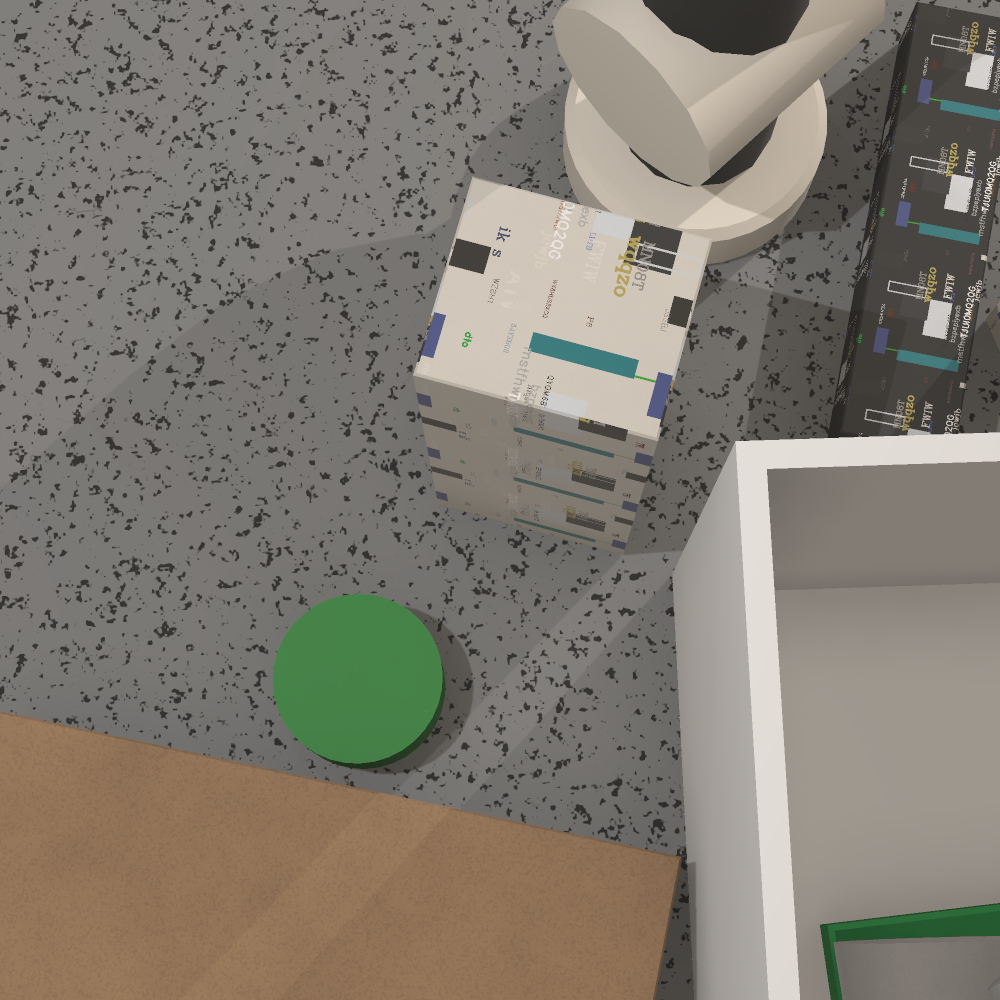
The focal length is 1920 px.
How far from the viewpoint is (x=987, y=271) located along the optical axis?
77.3 centimetres

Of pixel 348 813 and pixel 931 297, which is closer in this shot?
pixel 348 813

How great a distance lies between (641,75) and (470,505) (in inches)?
7.21

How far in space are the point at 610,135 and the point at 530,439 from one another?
191 mm

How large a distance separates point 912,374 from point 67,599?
0.337 m

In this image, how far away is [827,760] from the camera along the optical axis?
2.396ft

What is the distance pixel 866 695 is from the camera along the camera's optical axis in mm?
735

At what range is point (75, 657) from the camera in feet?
2.441

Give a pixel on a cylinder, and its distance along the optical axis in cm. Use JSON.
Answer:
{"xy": [359, 681], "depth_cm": 71.2}

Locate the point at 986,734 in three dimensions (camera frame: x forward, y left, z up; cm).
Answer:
(73.2, -18.5, -8.9)

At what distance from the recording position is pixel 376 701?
71.0 centimetres

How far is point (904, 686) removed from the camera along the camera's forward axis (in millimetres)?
736

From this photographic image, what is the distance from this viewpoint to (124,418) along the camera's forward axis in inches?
30.06

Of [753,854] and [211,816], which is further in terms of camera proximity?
[211,816]

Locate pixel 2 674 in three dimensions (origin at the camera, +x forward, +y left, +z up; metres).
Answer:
(0.743, 0.192, -0.068)

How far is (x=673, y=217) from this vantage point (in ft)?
2.435

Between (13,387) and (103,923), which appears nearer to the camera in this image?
(103,923)

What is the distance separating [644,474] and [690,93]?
0.128 meters
